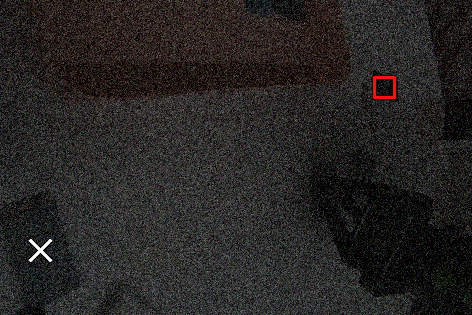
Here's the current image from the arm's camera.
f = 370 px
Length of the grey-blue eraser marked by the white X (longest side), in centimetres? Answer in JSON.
{"value_cm": 4.4}
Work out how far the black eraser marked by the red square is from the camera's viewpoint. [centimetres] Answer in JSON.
{"value_cm": 45.1}
